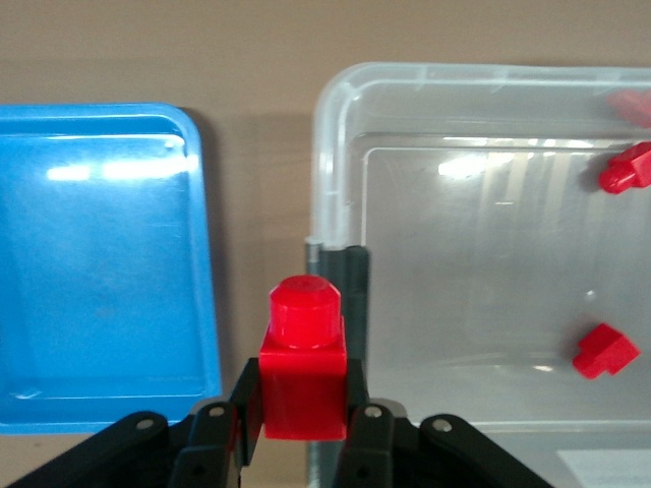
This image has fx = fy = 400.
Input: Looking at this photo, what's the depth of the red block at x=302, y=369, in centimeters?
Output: About 13.8 centimeters.
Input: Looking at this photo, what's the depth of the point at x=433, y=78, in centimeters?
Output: About 21.4 centimeters.
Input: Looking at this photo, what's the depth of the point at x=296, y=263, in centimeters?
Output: About 40.9 centimeters.
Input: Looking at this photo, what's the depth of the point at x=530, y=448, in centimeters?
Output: About 43.0 centimeters.
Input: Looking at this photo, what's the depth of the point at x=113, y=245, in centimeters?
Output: About 40.1 centimeters.
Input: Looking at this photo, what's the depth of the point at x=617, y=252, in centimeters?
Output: About 40.9 centimeters.
